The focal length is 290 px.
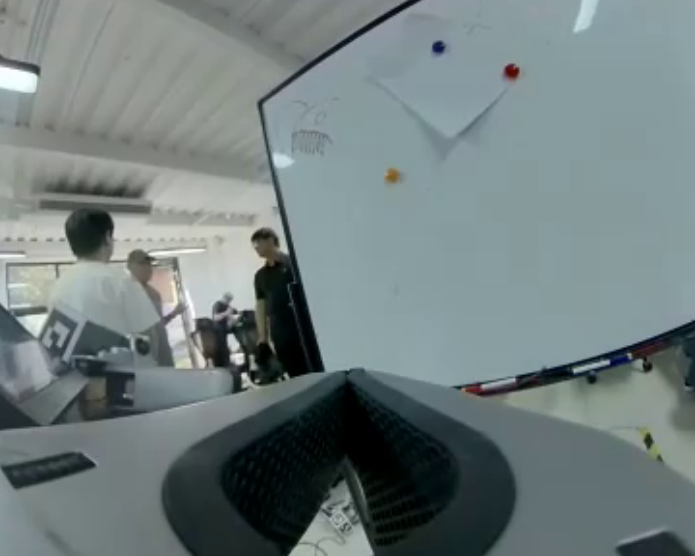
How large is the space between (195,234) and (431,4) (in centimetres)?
525.6

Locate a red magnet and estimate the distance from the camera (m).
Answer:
[514, 72], 0.427 m

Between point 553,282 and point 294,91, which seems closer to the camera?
point 553,282

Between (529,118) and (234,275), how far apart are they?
16.275 feet

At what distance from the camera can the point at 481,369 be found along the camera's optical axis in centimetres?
55.5

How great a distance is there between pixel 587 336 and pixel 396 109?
60.0 cm

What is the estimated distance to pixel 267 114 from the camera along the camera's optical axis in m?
0.75

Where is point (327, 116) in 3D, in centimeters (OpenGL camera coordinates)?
(-5.3, 40.0, -65.1)

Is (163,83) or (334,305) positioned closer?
(334,305)

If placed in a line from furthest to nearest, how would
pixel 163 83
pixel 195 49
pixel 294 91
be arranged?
pixel 163 83 > pixel 195 49 > pixel 294 91

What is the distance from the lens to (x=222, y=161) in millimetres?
3243

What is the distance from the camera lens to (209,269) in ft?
16.72

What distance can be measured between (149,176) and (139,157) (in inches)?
23.98

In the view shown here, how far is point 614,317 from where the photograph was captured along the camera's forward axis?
1.367ft

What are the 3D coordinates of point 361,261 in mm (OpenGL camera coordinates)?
(33, 36, -658)

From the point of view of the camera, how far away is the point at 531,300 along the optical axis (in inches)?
19.28

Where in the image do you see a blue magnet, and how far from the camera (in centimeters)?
(439, 47), 48.7 centimeters

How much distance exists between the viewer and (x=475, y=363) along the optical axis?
0.56 metres

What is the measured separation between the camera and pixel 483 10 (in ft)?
1.38
